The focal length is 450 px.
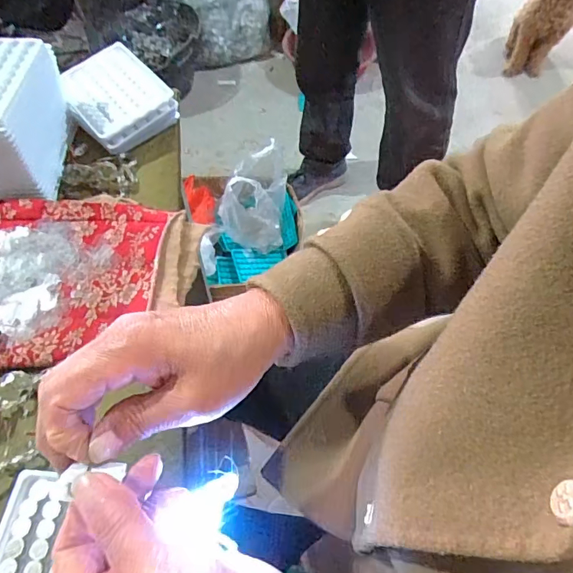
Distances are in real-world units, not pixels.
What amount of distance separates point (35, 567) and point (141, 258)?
239 mm

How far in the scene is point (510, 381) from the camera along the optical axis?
0.180 m

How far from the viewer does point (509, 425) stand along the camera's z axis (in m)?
0.179

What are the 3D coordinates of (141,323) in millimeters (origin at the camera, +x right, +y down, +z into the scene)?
(-72, 18, 223)

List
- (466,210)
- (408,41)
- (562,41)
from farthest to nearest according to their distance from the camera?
(562,41) → (408,41) → (466,210)

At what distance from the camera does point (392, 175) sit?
42.91 inches

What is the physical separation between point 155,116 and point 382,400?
38.1 centimetres

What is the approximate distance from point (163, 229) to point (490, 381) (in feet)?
1.056

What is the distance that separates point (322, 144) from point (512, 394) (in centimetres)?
117.9

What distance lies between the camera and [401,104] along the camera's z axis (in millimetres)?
936

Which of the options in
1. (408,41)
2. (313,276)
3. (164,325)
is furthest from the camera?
(408,41)

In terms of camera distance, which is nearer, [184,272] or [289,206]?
[184,272]

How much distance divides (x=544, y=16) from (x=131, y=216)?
1.717m

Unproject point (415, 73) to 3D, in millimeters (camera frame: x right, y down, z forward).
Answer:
(251, -413, 874)

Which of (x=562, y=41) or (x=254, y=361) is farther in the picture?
(x=562, y=41)

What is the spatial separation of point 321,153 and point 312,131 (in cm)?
8.4

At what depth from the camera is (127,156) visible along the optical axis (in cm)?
49.4

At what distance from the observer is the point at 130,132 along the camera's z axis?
48.5cm

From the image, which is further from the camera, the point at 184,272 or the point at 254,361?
the point at 184,272

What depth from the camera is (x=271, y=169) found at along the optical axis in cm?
91.3

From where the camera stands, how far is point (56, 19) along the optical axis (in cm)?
141.7

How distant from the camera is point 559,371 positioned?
17.2cm

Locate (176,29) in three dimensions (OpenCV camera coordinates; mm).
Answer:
(-393, -916, 1606)
